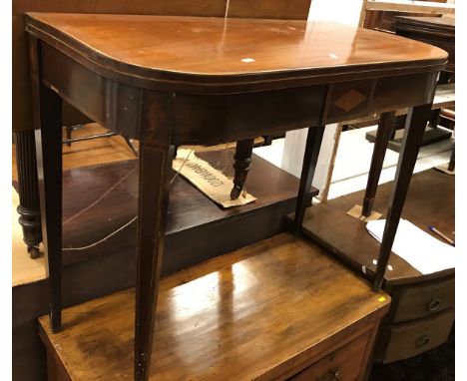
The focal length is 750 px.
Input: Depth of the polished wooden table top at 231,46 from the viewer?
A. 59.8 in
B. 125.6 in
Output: A.
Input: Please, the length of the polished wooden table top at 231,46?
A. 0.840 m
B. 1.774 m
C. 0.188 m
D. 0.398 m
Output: A.
